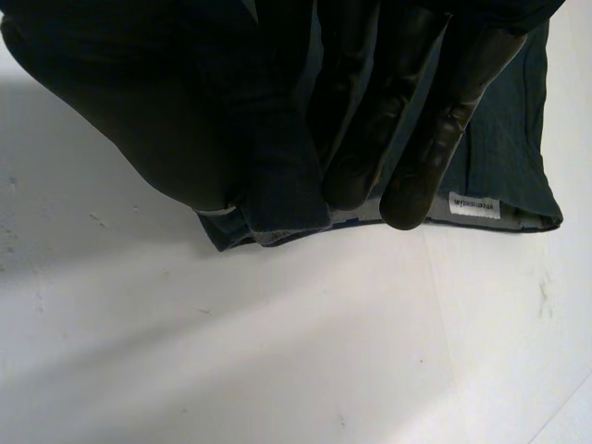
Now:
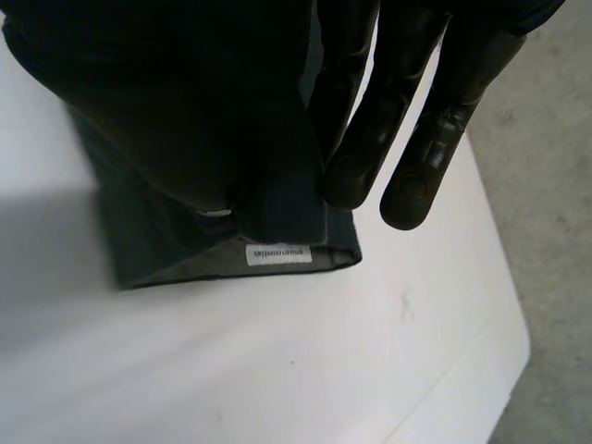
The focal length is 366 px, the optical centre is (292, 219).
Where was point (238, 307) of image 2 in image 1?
[366, 291]
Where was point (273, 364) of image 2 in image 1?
[401, 362]
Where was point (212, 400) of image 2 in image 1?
[334, 401]
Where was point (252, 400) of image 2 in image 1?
[377, 403]
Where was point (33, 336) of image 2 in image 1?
[143, 314]
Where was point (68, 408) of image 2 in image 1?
[181, 403]
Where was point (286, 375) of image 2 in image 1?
[414, 375]
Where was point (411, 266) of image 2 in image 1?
[552, 252]
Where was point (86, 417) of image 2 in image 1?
[200, 415]
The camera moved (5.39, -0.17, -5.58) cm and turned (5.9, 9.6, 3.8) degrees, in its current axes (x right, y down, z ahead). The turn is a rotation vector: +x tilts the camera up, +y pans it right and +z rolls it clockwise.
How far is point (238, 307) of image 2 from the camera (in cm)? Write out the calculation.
In image 1: (366, 291)
Lens distortion: small
With the camera's turn undone = (366, 291) rotated by (-5.9, -9.6, -3.8) degrees = (311, 326)
Parallax in x = 311 - 238 = 73 px
Pixels from centre = 311 - 292 = 19 px
Depth = (focal length × move right - pixels from centre × move ahead) / parallax = (366 × 5.39 - 19 × (-5.58)) / 73 = (1972.74 - (-106.02)) / 73 = 2078.76 / 73 = 28.5 cm
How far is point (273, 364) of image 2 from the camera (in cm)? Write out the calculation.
In image 1: (401, 362)
Lens distortion: small
With the camera's turn undone = (401, 362) rotated by (-5.9, -9.6, -3.8) degrees = (351, 395)
Parallax in x = 351 - 273 = 78 px
Pixels from centre = 351 - 292 = 59 px
Depth = (focal length × move right - pixels from centre × move ahead) / parallax = (366 × 5.39 - 59 × (-5.58)) / 78 = (1972.74 - (-329.22)) / 78 = 2301.96 / 78 = 29.5 cm
